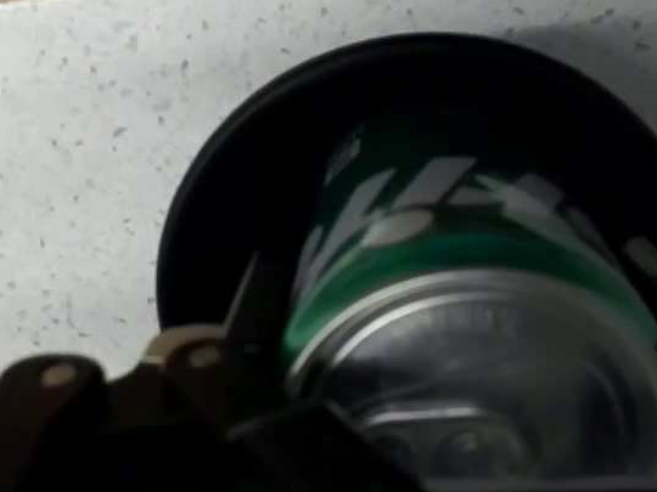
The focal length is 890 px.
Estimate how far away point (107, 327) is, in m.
0.28
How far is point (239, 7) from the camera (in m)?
0.24
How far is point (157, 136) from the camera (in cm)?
25.7
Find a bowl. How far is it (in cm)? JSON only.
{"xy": [231, 182], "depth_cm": 21.5}
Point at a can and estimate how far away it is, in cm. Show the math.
Position in the image: (493, 348)
Edges: (291, 309), (638, 292)
Apparent size = sqrt((638 - 291)^2 + (309 - 292)^2) = 347 px
Physical size ≈ 5.3 cm
Depth = focal length * physical size / apparent size = 890 * 5.3 / 347 = 13.6 cm
